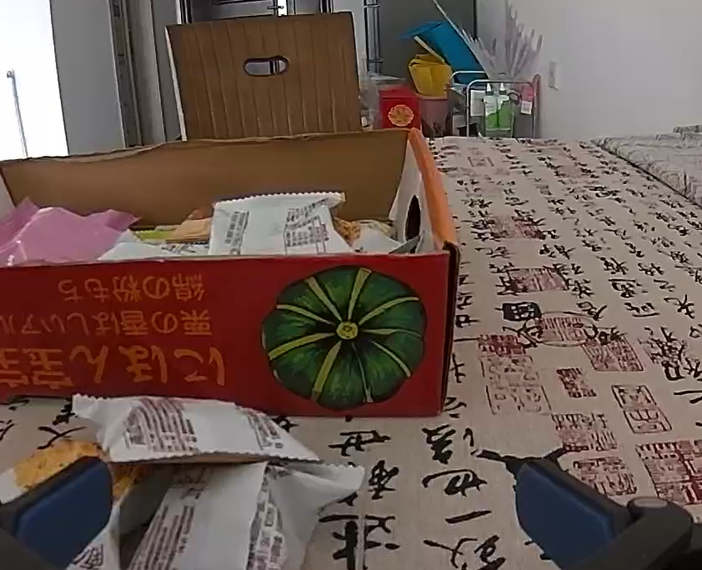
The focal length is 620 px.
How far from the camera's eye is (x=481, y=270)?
0.365m

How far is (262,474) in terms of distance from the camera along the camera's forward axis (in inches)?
6.14

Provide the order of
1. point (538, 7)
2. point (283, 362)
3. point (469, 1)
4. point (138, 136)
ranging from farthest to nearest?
point (138, 136), point (469, 1), point (538, 7), point (283, 362)

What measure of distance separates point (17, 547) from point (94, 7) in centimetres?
346.0

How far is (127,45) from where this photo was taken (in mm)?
3451

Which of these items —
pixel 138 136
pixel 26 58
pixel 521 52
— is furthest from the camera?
pixel 138 136

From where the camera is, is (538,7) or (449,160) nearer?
(449,160)

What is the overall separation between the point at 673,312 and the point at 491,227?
0.159 metres

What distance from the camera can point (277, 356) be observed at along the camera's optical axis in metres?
0.223

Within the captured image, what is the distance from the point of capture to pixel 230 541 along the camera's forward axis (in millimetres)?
141

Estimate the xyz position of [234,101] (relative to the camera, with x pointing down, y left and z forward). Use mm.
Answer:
(-371, 230, 1198)

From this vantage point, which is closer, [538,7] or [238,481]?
[238,481]

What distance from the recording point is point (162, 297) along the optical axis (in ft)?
0.699

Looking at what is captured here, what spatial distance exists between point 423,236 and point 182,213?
0.221m

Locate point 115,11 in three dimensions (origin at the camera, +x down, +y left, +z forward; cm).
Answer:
(-164.7, 137.1, 324.9)

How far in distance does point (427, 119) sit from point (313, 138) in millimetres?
1785

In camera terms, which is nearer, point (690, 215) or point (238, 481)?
point (238, 481)

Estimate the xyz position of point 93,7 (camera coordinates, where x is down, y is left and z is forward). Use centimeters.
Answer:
(-148.8, 133.5, 285.6)

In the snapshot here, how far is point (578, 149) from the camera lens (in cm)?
68.2

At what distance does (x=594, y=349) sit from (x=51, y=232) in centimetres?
26.5

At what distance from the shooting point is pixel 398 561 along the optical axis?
0.170 meters

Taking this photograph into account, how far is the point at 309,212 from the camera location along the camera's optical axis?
10.35 inches

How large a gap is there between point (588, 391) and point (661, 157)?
1.486ft
